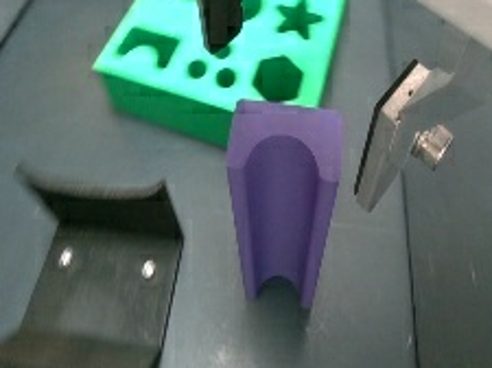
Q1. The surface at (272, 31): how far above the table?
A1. 4.9 centimetres.

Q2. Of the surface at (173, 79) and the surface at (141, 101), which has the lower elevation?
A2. The surface at (141, 101).

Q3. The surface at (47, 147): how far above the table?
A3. 0.0 centimetres.

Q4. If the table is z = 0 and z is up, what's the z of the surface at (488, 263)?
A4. 5.5 centimetres.

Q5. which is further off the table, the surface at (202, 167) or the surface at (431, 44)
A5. The surface at (431, 44).

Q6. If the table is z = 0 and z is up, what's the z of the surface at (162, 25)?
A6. 4.9 centimetres.

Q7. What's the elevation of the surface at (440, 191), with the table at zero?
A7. 3.3 centimetres.

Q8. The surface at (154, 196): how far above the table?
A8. 6.5 centimetres.

